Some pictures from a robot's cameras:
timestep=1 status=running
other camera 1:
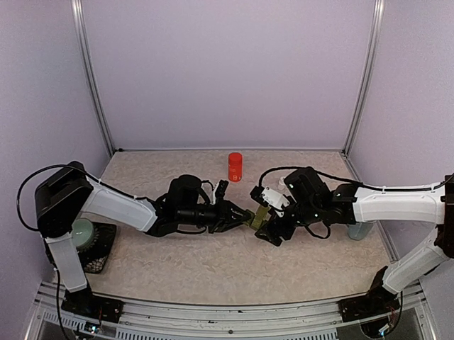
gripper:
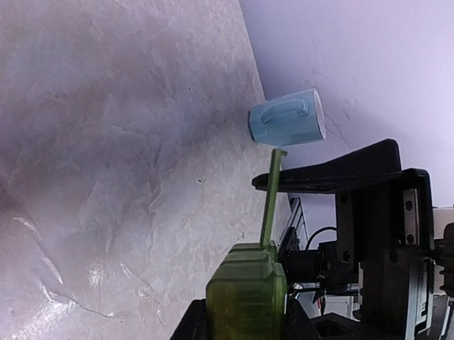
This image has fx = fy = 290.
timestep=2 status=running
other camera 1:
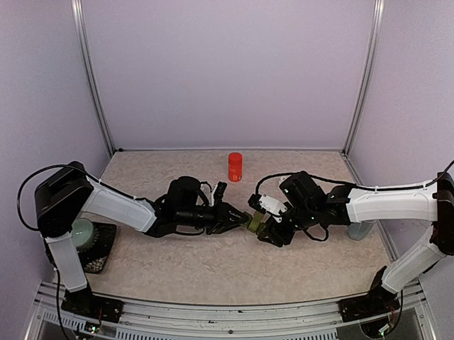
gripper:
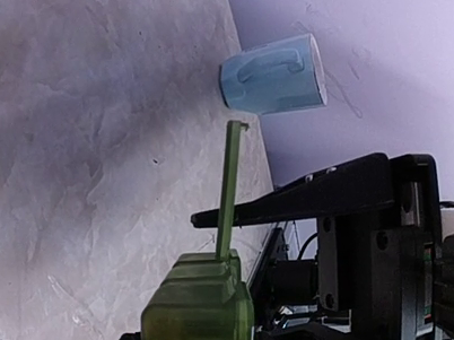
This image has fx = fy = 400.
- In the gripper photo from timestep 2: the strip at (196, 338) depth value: 3.0 inches.
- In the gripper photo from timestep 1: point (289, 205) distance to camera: 23.8 inches.
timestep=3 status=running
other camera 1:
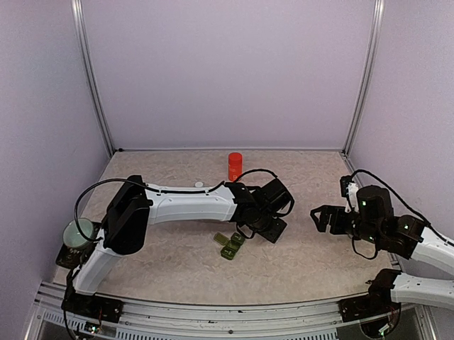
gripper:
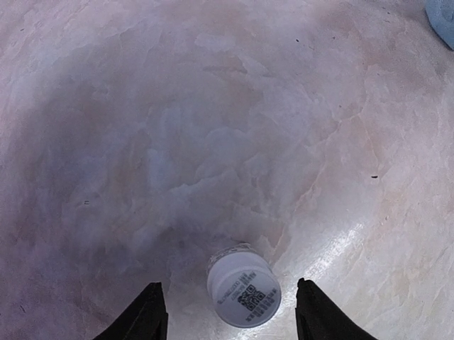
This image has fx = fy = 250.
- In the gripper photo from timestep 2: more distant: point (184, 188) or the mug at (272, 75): The mug at (272, 75).
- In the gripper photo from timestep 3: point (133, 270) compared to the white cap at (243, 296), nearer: The white cap at (243, 296).
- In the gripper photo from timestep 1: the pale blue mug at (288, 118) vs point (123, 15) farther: The pale blue mug at (288, 118).
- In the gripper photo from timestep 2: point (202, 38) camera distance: 16.5 inches.
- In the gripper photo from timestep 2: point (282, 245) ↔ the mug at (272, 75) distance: 11.3 inches.
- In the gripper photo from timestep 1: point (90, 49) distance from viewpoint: 7.3 inches.
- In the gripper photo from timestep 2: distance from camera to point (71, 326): 7.8 inches.
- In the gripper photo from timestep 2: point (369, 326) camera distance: 6.4 inches.
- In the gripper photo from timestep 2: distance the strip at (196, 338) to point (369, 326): 4.6 inches.
